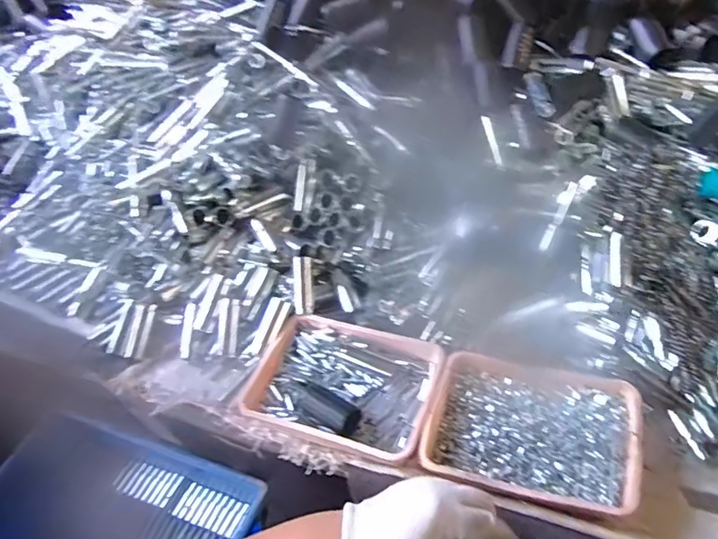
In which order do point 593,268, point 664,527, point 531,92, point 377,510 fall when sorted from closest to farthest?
point 377,510 < point 664,527 < point 593,268 < point 531,92

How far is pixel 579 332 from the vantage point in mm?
545

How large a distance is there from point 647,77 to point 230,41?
556 millimetres

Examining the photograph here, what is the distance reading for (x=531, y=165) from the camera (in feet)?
2.029

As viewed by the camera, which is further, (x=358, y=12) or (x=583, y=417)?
(x=358, y=12)

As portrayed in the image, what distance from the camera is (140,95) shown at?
29.72 inches

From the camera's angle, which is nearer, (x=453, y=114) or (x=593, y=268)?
(x=593, y=268)

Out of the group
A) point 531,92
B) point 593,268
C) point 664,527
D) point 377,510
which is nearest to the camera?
point 377,510

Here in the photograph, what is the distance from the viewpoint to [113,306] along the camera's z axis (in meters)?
0.718

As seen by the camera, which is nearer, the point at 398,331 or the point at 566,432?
the point at 566,432

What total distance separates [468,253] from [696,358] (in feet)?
0.903

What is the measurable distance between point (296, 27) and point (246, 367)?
0.436 m

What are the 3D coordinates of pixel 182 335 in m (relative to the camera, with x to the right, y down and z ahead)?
(-0.212, 0.083, 0.668)

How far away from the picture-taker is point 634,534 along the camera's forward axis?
0.436 metres

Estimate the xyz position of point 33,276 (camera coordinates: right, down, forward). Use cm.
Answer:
(-45.7, 1.3, 81.1)

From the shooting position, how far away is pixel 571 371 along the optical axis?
0.527 metres

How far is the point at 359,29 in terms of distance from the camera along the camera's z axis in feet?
2.250

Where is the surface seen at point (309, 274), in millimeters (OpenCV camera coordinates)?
(-56, 8, 645)

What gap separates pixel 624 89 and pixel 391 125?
0.943ft

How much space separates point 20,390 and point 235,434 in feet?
1.946

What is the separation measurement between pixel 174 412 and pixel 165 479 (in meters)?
0.281

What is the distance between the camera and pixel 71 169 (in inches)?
32.32

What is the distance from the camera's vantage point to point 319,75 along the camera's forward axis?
73.8 cm
